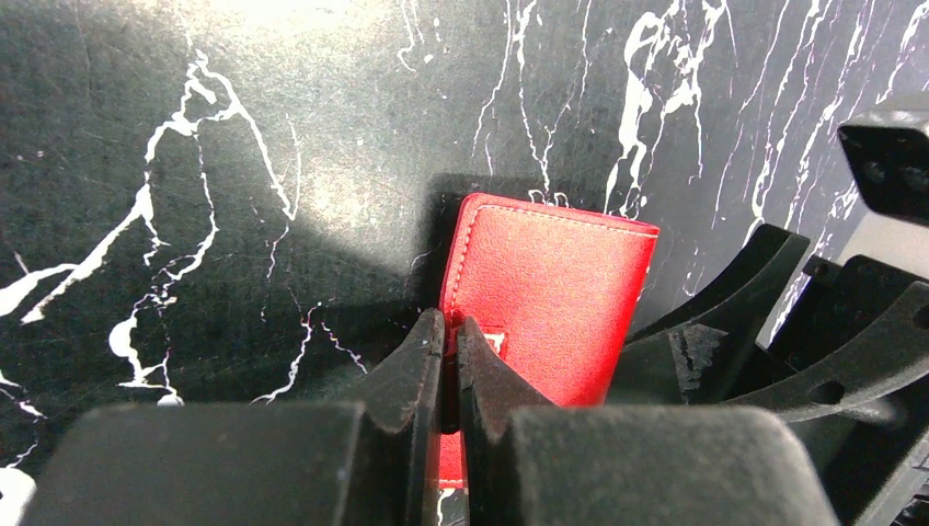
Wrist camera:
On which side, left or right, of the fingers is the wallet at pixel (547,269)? The wallet at pixel (547,269)? right.
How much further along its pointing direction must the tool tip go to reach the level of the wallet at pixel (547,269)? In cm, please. Approximately 1.4 cm.
